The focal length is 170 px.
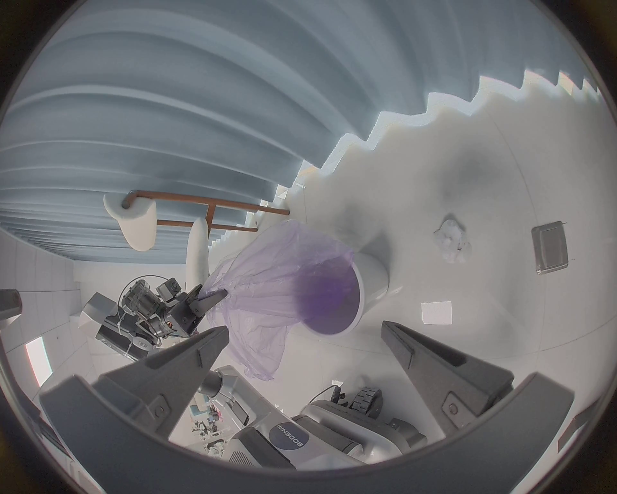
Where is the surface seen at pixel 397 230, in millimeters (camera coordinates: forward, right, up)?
(482, 283, 53)

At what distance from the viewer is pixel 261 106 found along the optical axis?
0.388 meters

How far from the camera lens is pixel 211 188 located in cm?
68.2

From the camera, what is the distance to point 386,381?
0.454 meters

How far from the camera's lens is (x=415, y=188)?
441 millimetres

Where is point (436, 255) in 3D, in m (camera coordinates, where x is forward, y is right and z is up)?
(0.396, 0.363, -0.022)

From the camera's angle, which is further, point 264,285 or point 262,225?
point 262,225

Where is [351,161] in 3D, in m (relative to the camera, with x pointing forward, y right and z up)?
(0.609, 0.176, 0.341)

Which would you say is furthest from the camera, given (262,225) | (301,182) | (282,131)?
(262,225)

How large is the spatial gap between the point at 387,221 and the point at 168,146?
769 millimetres

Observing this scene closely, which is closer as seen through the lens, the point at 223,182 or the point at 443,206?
the point at 443,206

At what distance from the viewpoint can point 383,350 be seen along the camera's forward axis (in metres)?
0.483

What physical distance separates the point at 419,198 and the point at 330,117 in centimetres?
39.8

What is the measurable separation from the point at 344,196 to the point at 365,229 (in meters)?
0.159

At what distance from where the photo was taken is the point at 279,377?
87.3cm

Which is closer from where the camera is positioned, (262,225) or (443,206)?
(443,206)

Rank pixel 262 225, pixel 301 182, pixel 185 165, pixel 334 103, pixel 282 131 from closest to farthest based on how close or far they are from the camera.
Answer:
pixel 334 103 < pixel 282 131 < pixel 185 165 < pixel 301 182 < pixel 262 225

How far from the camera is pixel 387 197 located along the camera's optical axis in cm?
50.9

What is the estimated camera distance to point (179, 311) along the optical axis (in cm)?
22.0

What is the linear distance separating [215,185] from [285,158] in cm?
34.5

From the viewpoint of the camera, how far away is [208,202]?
579mm

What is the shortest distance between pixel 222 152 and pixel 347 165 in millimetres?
486

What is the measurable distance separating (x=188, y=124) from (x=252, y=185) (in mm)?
420
